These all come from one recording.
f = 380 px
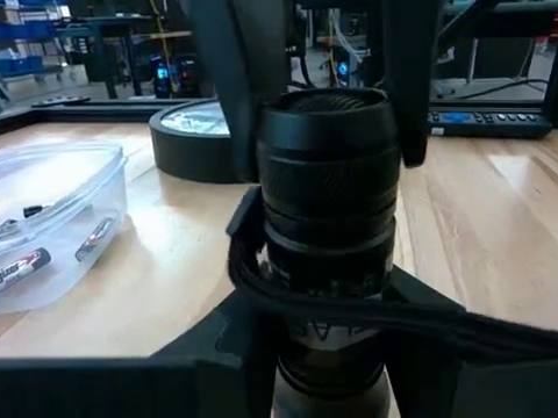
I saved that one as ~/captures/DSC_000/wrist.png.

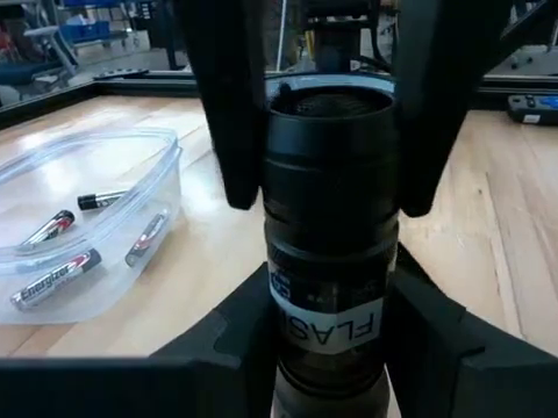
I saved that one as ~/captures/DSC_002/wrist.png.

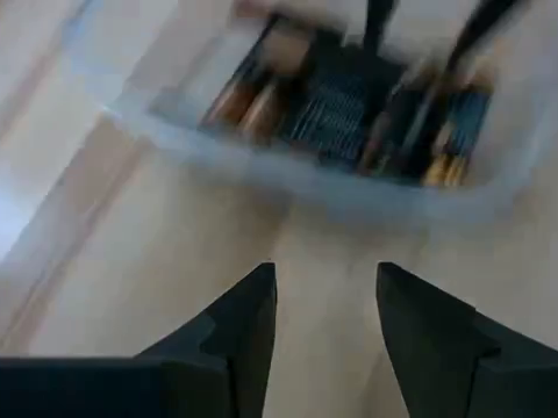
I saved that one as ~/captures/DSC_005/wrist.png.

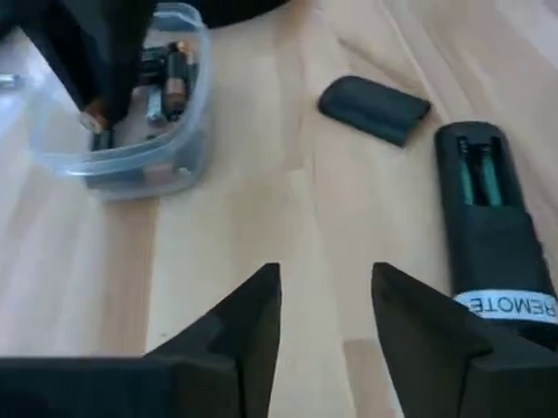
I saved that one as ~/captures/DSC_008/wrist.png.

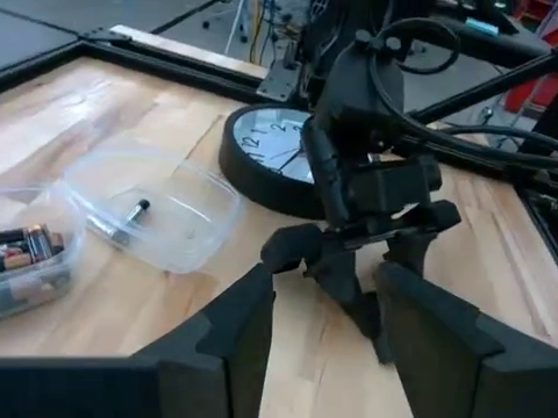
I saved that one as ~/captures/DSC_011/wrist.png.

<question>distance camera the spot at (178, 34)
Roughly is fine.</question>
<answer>Roughly 114 inches</answer>
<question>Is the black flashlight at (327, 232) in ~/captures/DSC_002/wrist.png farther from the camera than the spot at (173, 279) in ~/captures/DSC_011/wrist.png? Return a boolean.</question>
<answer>False</answer>
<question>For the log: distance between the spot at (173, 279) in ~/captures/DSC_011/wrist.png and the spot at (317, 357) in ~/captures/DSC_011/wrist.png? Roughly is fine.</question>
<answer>Roughly 5 inches</answer>
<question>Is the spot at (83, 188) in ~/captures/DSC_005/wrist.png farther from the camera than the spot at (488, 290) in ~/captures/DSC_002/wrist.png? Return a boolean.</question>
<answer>False</answer>
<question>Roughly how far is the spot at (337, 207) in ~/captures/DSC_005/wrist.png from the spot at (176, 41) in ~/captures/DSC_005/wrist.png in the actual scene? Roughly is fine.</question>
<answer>Roughly 4 inches</answer>
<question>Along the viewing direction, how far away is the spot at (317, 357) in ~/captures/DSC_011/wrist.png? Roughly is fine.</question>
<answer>Roughly 11 inches</answer>
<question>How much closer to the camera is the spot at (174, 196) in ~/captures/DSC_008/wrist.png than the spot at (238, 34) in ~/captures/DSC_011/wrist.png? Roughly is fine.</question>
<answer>115 inches</answer>
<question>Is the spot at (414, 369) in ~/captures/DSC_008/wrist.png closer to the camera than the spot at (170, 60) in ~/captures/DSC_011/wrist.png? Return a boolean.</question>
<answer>True</answer>
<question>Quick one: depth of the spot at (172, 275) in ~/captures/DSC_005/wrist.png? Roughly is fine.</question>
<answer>Roughly 5 inches</answer>
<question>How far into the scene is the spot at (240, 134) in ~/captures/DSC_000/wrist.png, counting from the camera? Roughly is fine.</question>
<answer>Roughly 3 inches</answer>
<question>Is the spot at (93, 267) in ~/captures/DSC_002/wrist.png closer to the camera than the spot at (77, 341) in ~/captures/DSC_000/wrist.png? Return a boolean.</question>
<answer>False</answer>
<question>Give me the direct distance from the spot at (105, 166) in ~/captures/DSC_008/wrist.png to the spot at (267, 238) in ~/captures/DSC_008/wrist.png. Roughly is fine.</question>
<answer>Roughly 4 inches</answer>
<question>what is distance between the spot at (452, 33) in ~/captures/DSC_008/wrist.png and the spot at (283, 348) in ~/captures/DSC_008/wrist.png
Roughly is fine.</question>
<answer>Roughly 11 inches</answer>
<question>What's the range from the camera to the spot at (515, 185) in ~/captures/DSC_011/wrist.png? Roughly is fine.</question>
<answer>Roughly 23 inches</answer>
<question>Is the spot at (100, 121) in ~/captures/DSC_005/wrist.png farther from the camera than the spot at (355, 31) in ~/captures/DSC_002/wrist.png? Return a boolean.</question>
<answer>False</answer>
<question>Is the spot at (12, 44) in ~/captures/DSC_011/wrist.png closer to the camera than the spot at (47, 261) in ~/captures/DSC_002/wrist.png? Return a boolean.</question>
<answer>False</answer>
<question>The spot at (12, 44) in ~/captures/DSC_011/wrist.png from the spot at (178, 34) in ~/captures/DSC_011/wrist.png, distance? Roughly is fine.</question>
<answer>Roughly 43 inches</answer>
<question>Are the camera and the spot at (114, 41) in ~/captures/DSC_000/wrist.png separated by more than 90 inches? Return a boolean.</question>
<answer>True</answer>
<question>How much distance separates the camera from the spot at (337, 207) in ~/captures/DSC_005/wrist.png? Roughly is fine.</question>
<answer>Roughly 5 inches</answer>
